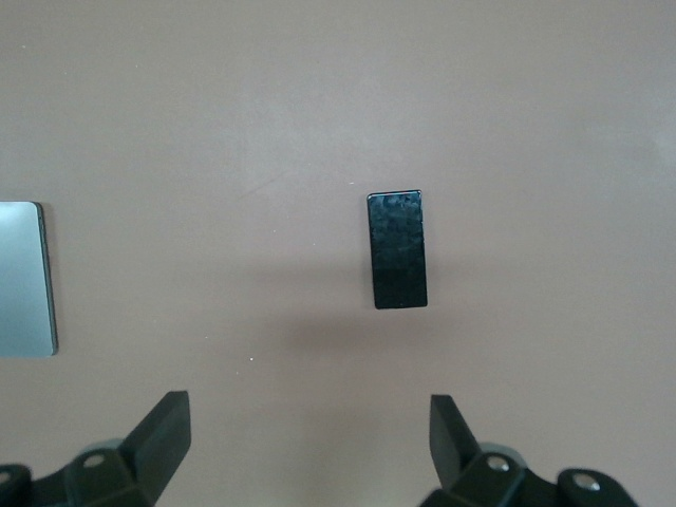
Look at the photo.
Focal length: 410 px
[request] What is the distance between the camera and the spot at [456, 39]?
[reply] 51.7 cm
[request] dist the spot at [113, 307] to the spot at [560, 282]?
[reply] 61.7 cm
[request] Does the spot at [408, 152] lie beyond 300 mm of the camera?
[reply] yep
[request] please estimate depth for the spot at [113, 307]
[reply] 55.8 cm
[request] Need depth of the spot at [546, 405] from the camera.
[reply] 58.7 cm
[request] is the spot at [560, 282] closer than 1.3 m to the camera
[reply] yep
